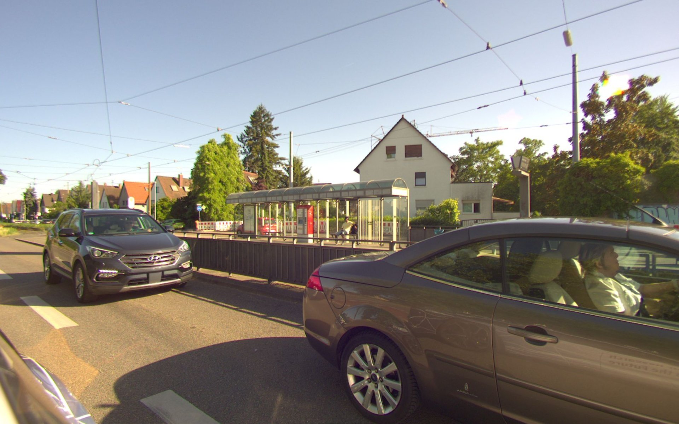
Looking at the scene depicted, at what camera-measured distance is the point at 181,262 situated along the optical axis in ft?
23.4

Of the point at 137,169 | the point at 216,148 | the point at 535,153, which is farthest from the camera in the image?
the point at 216,148

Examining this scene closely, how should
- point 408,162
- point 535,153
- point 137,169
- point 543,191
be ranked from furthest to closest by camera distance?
1. point 535,153
2. point 408,162
3. point 137,169
4. point 543,191

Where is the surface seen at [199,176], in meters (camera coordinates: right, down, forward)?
(-17.11, -4.19, 44.81)

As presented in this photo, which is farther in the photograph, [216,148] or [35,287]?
[216,148]

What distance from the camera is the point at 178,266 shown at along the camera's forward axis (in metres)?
7.00

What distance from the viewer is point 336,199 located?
18304mm

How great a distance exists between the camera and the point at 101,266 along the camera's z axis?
604 cm

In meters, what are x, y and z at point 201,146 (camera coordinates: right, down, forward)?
(-17.29, -8.14, 45.97)

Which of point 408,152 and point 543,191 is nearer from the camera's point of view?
point 543,191

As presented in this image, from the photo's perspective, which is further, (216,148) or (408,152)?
(216,148)

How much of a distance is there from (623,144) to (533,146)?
777 inches

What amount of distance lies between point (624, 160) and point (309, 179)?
1992 inches

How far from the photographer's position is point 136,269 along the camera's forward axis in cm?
620

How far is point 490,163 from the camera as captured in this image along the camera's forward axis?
5313cm

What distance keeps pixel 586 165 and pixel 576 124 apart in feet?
8.02

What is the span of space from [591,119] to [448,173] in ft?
43.5

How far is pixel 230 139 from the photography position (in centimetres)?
4982

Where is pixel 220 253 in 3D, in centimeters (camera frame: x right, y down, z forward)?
(-262, 97, 816)

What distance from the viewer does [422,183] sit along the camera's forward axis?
36.0 meters

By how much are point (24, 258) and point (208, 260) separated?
33.9ft

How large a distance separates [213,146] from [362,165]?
75.6 feet

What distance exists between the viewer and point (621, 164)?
18.1 metres
